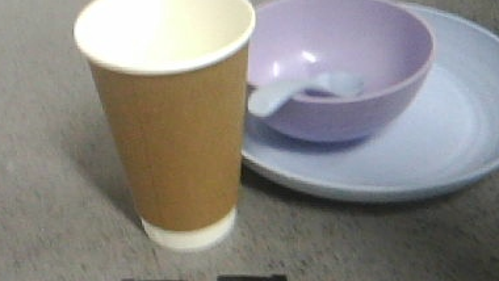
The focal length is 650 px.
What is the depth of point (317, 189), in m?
0.375
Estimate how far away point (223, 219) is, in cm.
37.6
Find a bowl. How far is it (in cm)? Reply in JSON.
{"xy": [311, 34], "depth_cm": 48.4}
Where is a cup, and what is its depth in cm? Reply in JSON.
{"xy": [162, 41], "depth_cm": 36.2}
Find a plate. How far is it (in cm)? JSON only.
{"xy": [474, 114], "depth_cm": 44.4}
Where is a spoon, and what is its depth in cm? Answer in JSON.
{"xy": [273, 93], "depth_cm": 36.4}
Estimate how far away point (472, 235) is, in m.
0.368
